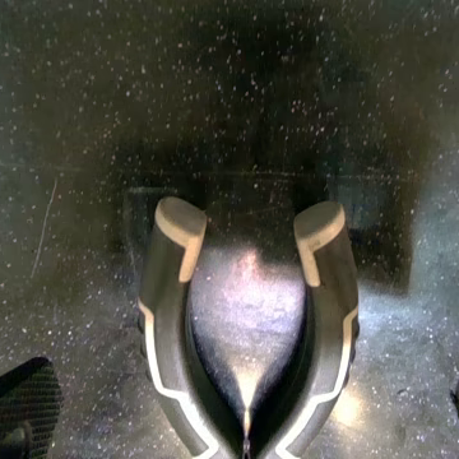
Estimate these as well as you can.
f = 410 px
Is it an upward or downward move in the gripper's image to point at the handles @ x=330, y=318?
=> up
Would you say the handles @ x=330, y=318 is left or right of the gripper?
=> right
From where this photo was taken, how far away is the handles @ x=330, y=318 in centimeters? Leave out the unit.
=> 10.0
